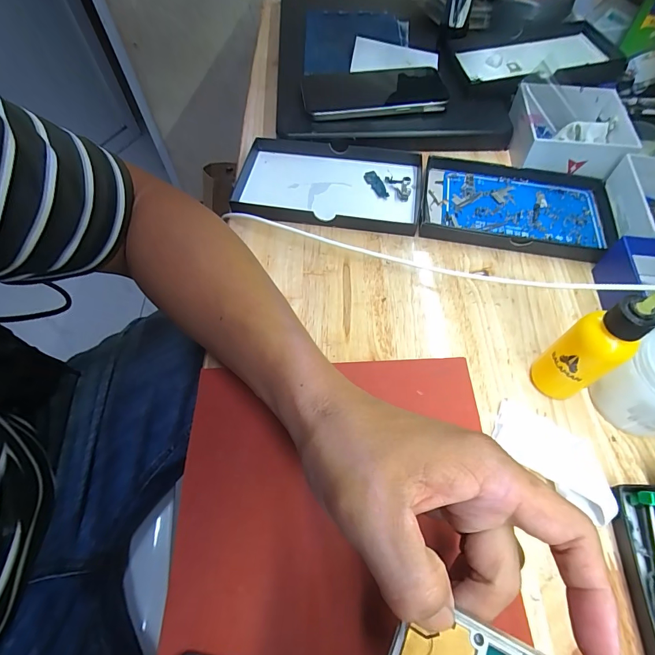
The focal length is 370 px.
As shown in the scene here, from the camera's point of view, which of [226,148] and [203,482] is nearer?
[203,482]

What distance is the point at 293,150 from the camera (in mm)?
406

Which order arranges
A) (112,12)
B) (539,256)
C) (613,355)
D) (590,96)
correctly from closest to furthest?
1. (613,355)
2. (539,256)
3. (590,96)
4. (112,12)

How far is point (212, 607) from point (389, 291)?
245mm

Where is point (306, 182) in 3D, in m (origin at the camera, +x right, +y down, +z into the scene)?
(-0.021, -0.148, 0.393)

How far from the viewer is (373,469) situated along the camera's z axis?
0.447 ft

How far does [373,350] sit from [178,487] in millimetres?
399

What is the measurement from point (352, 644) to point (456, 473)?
12.7cm

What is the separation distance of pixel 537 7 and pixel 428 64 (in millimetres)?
147

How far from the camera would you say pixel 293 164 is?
0.412m

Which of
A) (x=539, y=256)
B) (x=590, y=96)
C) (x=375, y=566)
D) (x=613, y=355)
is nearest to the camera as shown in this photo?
(x=375, y=566)

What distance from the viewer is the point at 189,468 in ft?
0.779

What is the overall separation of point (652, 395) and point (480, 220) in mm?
200

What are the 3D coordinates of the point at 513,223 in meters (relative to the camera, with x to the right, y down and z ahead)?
(0.174, -0.097, 0.346)

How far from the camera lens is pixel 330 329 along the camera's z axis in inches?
11.71

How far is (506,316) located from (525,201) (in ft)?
0.447

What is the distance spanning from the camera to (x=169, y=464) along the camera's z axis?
17.50 inches

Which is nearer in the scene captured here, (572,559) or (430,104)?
(572,559)

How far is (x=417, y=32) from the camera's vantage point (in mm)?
526

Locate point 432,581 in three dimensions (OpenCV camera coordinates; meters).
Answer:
(0.033, 0.080, 0.113)

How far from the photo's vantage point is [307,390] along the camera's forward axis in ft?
0.593

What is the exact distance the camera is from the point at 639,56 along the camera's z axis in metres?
0.439

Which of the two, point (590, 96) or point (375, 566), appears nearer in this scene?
point (375, 566)
